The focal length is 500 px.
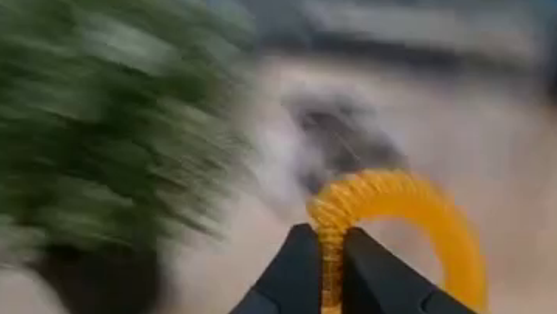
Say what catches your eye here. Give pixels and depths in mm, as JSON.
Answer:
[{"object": "plant", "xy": [17, 115], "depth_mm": 183}]

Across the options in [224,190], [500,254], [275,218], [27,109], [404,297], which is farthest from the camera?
[275,218]

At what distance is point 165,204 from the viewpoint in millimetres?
212

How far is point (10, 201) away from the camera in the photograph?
0.603 feet

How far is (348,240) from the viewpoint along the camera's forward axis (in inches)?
3.82

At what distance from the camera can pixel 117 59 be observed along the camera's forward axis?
0.18 meters

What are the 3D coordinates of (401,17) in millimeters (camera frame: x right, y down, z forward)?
(163, -184, 668)

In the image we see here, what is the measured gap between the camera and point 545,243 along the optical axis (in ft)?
1.07

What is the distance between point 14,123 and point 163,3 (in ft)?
0.26

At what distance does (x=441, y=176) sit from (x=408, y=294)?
0.34 meters

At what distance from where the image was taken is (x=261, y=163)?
1.408 ft

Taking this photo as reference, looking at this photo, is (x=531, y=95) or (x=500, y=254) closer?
(x=500, y=254)

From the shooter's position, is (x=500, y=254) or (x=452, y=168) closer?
(x=500, y=254)

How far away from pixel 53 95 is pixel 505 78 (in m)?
0.46

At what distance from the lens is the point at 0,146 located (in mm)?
186

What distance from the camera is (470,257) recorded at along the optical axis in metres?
0.12

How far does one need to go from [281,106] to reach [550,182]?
252 millimetres

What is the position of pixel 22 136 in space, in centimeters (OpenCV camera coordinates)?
(-9.5, -0.8, 18.8)
